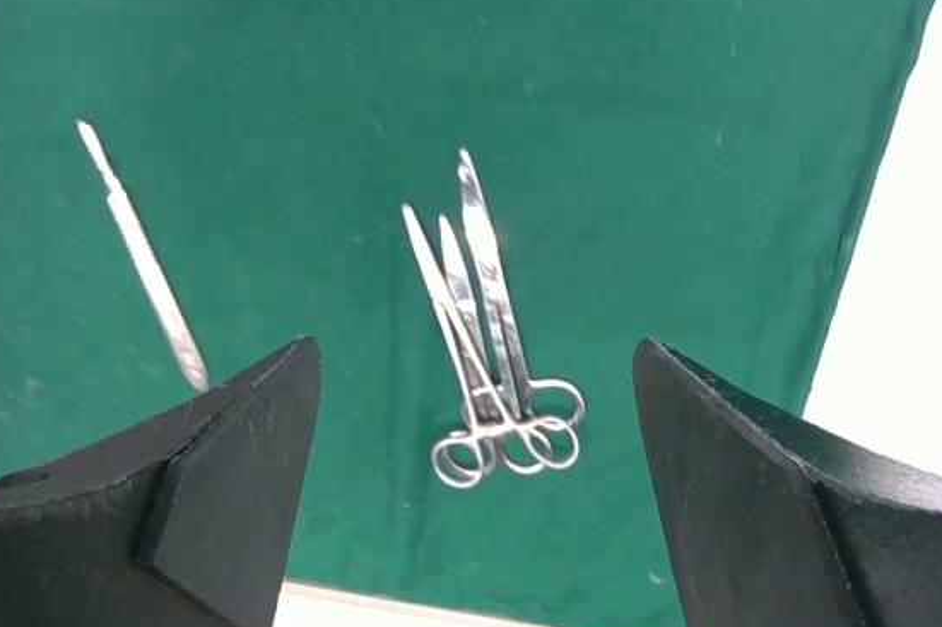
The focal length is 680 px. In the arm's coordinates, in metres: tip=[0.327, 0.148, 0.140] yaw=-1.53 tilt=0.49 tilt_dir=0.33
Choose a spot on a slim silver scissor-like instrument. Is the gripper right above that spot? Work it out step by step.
Slim silver scissor-like instrument: at (527, 388)
Spot straight below the gripper: (527, 192)
Gap right in the image ~ 0.002 m
Gap up in the image ~ -0.093 m
Image right, in the arm's axes = (cos(yaw), sin(yaw)) = (cos(-1.53), sin(-1.53)) = (0.041, -0.999)
Image up, in the arm's axes = (-sin(yaw), cos(yaw)) = (0.999, 0.041)
Move = gap right * image right + gap up * image up = 0.002 * (0.041, -0.999) + (-0.093) * (0.999, 0.041) = (-0.093, -0.006) m
Target = tip + move = (0.327, 0.148) + (-0.093, -0.006) = (0.234, 0.142) m
Length of the move = sqrt((-0.093)**2 + (-0.006)**2) = 0.093 m
Lined up (within 0.02 m)? 0.093 >= 0.02, so no
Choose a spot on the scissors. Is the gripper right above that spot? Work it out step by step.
Scissors: at (481, 448)
Spot straight below the gripper: (527, 192)
Gap right in the image ~ -0.019 m
Gap up in the image ~ -0.129 m
Image right, in the arm's axes = (cos(yaw), sin(yaw)) = (cos(-1.53), sin(-1.53)) = (0.041, -0.999)
Image up, in the arm's axes = (-sin(yaw), cos(yaw)) = (0.999, 0.041)
Move = gap right * image right + gap up * image up = -0.019 * (0.041, -0.999) + (-0.129) * (0.999, 0.041) = (-0.130, 0.014) m
Target = tip + move = (0.327, 0.148) + (-0.130, 0.014) = (0.197, 0.162) m
Length of the move = sqrt((-0.130)**2 + 0.014**2) = 0.131 m
Lined up (within 0.02 m)? 0.131 >= 0.02, so no
